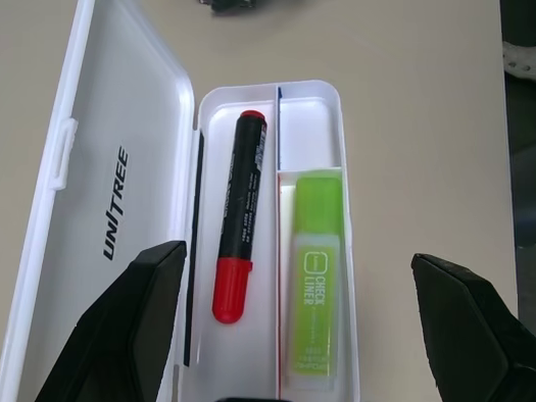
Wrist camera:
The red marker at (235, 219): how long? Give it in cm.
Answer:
roughly 12.3 cm
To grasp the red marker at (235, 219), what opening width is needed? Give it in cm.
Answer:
roughly 1.7 cm
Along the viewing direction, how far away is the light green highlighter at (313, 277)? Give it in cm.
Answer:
roughly 20.4 cm
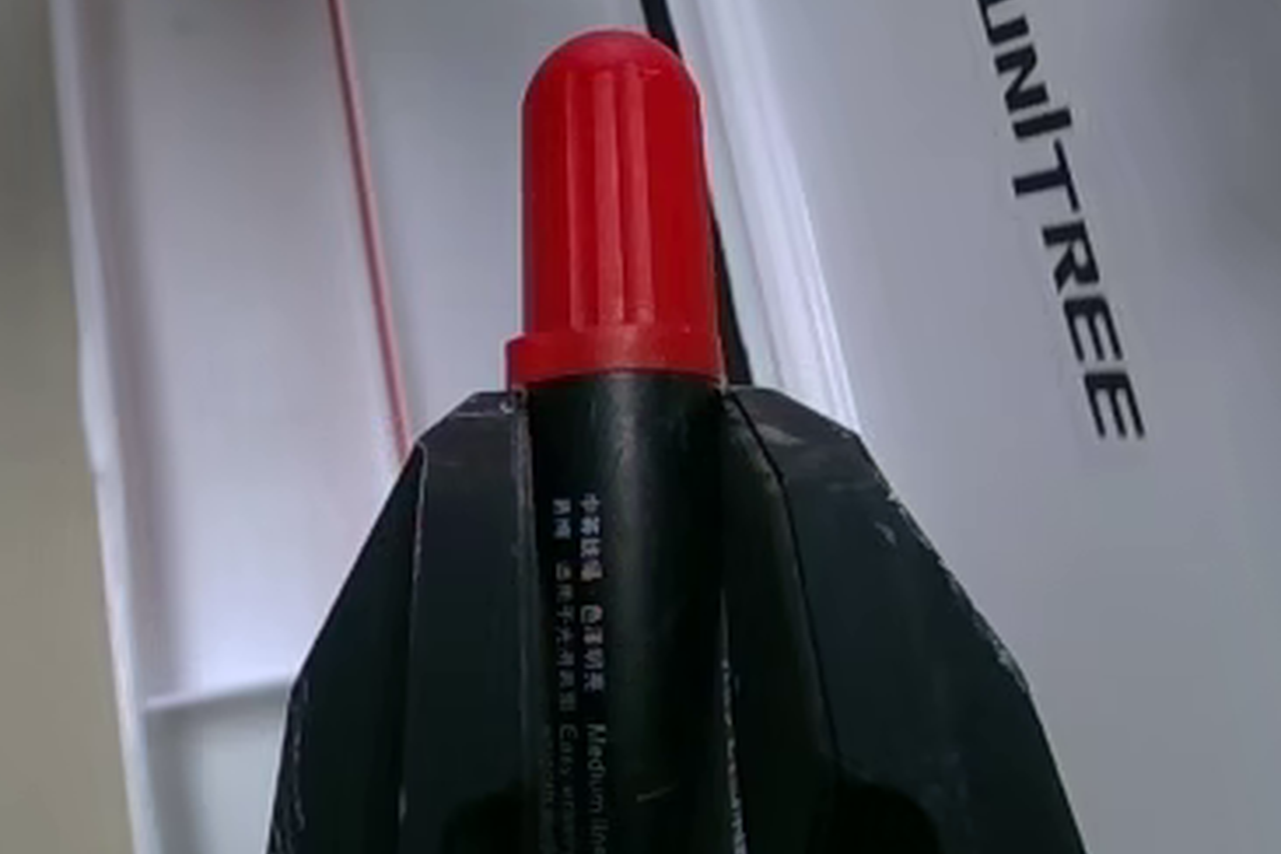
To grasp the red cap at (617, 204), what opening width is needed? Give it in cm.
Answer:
roughly 1.7 cm
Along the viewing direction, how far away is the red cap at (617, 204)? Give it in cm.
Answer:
roughly 12.4 cm
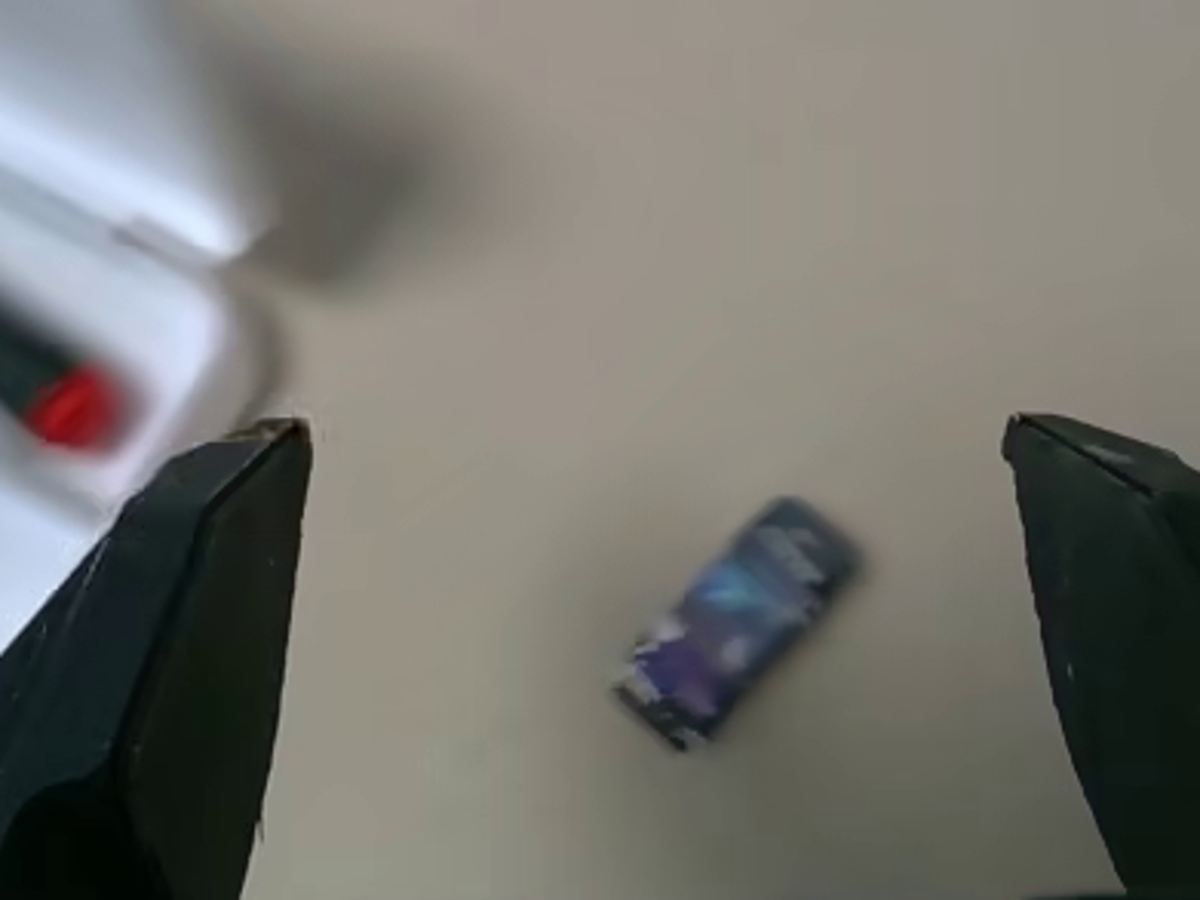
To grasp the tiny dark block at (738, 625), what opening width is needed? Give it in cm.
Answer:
roughly 1.9 cm
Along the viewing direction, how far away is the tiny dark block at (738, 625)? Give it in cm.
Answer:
roughly 18.7 cm
